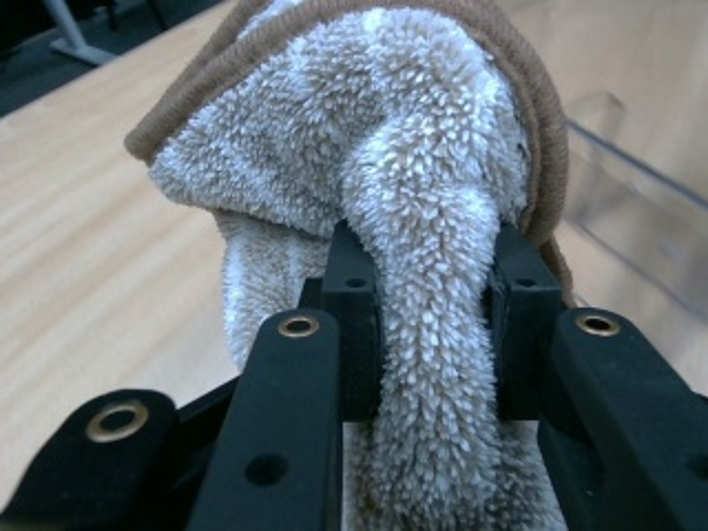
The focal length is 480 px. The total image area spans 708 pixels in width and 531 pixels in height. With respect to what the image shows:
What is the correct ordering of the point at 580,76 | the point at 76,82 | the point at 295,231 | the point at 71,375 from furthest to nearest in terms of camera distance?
the point at 76,82
the point at 580,76
the point at 71,375
the point at 295,231

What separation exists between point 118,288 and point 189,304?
0.039 m

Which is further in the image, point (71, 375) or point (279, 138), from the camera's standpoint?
point (71, 375)

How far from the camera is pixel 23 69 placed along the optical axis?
179.6 centimetres

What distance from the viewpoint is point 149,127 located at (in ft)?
0.371

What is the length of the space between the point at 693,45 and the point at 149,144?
408 millimetres

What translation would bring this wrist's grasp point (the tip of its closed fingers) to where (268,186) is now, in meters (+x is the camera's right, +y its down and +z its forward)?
(-0.032, -0.014, 0.007)

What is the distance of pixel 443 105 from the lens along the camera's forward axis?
3.66 inches

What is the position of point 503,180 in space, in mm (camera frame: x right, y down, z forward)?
(31, -18, 97)

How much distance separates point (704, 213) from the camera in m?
0.236

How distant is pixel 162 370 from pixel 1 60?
218.4 centimetres

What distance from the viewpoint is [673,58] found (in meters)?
0.335

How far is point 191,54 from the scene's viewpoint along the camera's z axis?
39.3cm

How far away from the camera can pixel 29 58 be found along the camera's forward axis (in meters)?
1.852

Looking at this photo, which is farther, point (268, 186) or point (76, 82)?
point (76, 82)

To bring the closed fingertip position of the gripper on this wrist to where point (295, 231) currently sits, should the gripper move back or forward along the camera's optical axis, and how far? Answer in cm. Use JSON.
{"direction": "forward", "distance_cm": 2.5}

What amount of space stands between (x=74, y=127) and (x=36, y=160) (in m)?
0.037

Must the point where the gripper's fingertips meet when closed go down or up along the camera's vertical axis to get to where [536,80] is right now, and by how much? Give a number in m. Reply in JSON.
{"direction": "up", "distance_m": 0.034}

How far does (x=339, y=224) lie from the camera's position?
0.108 metres

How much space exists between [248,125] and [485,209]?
5.4 cm

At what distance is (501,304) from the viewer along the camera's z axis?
8.4 centimetres

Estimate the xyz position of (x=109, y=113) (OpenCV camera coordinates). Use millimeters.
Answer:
(-168, -105, 344)

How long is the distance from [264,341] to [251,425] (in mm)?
18

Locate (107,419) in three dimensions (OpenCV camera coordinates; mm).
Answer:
(-33, 20, 66)

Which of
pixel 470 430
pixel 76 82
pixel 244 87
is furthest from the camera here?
pixel 76 82

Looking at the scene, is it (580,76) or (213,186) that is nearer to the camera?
(213,186)

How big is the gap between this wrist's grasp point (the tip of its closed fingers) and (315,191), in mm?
25
